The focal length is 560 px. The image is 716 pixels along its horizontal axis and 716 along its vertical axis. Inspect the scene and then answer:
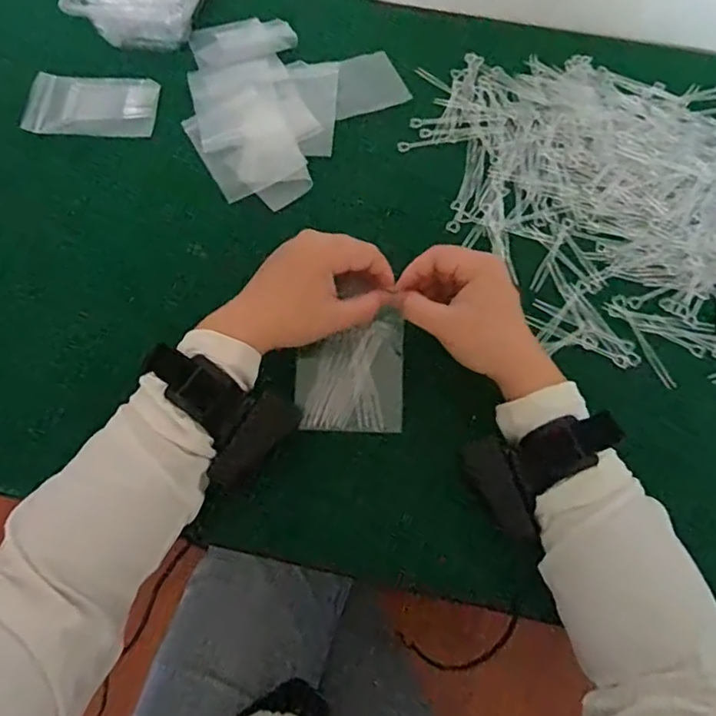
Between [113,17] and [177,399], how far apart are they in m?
0.44

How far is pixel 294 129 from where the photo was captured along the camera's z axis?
1.762 feet

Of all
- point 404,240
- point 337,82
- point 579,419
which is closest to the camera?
point 579,419

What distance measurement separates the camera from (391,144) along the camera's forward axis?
1.788 ft

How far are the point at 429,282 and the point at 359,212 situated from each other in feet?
0.42

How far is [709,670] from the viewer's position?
0.29 metres

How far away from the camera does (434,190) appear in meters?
0.52

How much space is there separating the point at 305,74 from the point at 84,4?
228mm

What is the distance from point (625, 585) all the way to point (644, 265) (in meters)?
0.28

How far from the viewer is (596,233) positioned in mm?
501

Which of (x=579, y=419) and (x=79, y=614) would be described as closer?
(x=79, y=614)

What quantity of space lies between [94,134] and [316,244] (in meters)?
0.31

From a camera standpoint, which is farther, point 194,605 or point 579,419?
point 194,605

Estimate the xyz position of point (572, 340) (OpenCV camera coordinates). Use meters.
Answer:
(0.174, -0.014, 0.455)

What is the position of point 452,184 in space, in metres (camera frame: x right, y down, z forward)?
(0.089, -0.162, 0.524)

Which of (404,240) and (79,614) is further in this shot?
(404,240)

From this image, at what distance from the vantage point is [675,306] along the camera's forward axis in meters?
0.47

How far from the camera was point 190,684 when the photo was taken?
19.12 inches

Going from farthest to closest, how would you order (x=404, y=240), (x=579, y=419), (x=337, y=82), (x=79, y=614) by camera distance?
(x=337, y=82)
(x=404, y=240)
(x=579, y=419)
(x=79, y=614)

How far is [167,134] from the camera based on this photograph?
540 millimetres

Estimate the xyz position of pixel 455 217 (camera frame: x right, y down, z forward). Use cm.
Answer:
(8.9, -12.8, 50.9)

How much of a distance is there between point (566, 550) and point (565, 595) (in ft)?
0.09

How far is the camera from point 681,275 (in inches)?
18.83
